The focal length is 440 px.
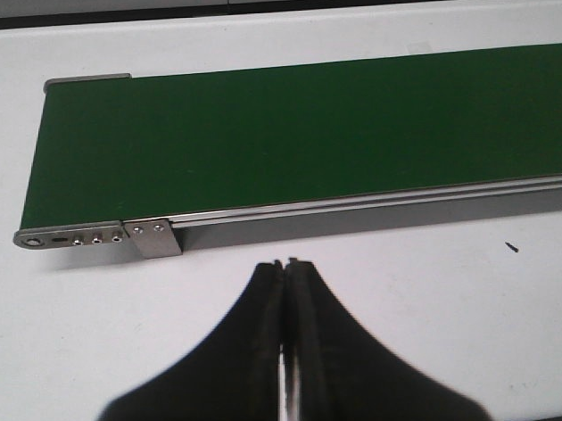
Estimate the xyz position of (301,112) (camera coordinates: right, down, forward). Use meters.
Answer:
(0.018, -0.088, 0.391)

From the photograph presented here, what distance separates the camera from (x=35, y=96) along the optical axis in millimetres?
485

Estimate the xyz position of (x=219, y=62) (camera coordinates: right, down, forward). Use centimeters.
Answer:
(-7.4, -17.5, 51.4)

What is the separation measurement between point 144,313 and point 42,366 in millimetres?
85

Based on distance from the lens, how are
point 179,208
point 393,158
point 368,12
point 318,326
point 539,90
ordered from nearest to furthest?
point 318,326 < point 179,208 < point 393,158 < point 539,90 < point 368,12

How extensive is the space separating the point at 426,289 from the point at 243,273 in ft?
0.53

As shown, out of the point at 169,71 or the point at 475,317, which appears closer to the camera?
the point at 475,317

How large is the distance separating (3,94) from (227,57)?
0.829 feet

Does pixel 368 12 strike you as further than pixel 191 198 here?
Yes

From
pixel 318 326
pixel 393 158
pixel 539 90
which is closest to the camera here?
pixel 318 326

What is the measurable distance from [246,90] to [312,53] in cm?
16.0

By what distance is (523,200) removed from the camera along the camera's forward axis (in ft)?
1.42

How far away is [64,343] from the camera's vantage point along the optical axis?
364 millimetres

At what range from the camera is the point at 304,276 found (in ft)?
0.36

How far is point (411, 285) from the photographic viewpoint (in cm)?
39.0

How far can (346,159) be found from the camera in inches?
14.47

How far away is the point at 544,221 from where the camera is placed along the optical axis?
42.1 centimetres

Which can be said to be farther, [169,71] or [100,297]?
[169,71]

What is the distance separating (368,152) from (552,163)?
0.15 meters

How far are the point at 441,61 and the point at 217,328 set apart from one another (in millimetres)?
412

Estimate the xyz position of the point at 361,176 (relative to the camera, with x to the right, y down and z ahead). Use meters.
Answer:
(0.067, -0.028, 0.359)

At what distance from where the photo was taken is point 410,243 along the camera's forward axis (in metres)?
0.41

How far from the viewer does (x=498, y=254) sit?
40.5 centimetres
